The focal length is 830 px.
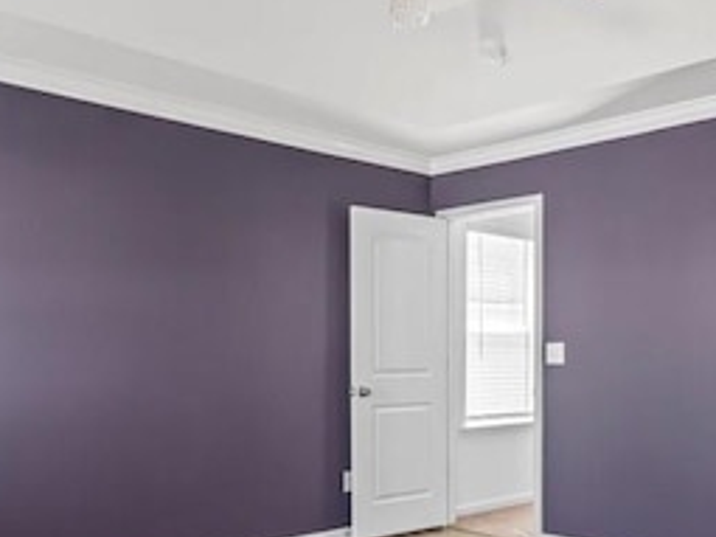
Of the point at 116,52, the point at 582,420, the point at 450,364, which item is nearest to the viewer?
the point at 116,52

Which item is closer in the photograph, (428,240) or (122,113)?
(122,113)

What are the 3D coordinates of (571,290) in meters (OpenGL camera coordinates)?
(1.30, -0.14, -4.94)

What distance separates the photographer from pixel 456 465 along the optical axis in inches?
224

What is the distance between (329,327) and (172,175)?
4.28 feet

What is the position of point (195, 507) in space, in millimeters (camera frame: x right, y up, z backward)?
(-885, -1321, -4519)

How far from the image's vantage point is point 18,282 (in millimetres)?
4051

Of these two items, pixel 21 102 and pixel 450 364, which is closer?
pixel 21 102

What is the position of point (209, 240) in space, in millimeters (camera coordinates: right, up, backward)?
(-811, 137, -4744)

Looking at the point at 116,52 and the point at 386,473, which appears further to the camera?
the point at 386,473

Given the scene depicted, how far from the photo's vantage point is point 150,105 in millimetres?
4583

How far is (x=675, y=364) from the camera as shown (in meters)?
4.38

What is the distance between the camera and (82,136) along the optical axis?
14.2 ft

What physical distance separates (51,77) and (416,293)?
2.47 metres

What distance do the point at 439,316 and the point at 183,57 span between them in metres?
2.46

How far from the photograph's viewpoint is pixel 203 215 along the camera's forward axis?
474 centimetres

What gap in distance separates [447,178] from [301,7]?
8.05 ft

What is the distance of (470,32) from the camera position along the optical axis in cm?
375

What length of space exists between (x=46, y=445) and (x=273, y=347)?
4.57 ft

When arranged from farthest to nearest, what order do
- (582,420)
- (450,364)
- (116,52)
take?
(450,364), (582,420), (116,52)

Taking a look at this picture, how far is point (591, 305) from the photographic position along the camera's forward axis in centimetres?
482

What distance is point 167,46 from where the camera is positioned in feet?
12.7

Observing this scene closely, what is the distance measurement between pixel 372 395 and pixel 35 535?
209 centimetres
